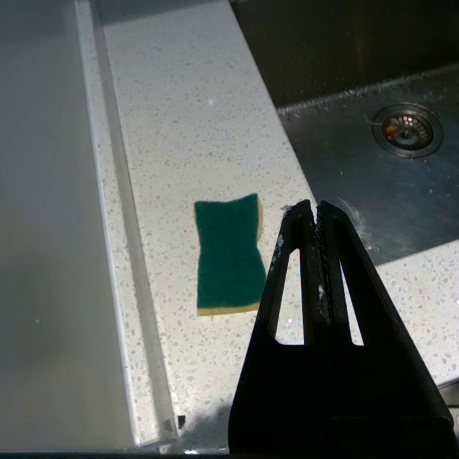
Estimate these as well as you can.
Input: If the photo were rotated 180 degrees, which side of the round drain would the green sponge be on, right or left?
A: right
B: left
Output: A
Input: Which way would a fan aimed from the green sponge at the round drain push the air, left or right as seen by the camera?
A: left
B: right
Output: B
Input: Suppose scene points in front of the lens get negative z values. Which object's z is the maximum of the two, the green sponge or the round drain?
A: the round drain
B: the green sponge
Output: B
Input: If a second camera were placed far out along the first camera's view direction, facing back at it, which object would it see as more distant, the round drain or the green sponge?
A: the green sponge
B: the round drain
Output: A
